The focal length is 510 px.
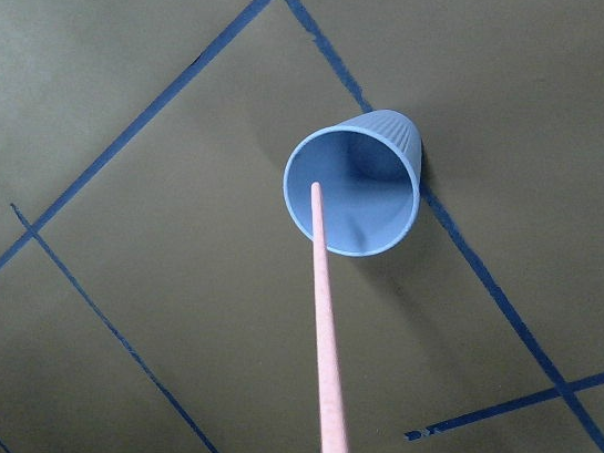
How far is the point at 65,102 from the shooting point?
0.487 metres

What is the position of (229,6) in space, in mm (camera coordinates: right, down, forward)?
(-56, -171, 394)

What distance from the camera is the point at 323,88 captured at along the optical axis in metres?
0.395

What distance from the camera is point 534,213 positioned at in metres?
0.380

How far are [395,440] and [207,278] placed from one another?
248 mm

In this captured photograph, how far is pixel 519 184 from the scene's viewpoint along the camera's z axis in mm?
375

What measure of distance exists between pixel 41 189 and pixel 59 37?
0.171m

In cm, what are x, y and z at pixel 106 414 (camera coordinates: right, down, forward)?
(-25.9, 25.0, 67.5)

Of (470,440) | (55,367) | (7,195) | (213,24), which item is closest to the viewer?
(213,24)

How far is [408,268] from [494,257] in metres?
0.069

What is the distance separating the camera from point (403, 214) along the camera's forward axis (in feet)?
1.085

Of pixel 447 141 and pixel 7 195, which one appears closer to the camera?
pixel 447 141

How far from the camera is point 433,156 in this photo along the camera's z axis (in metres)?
0.388

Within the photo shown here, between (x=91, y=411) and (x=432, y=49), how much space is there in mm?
620

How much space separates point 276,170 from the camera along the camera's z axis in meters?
0.439

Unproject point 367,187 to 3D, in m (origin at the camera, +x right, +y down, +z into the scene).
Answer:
(0.051, -0.030, 0.399)

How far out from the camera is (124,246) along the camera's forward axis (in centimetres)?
53.9

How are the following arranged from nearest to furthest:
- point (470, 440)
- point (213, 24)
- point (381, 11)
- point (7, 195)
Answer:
point (381, 11) < point (213, 24) < point (470, 440) < point (7, 195)

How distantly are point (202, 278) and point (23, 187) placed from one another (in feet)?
0.751

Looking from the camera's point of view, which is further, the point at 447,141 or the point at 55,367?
the point at 55,367

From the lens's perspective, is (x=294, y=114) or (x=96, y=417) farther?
(x=96, y=417)

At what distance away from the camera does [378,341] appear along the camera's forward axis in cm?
47.5

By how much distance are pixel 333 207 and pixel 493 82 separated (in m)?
0.139
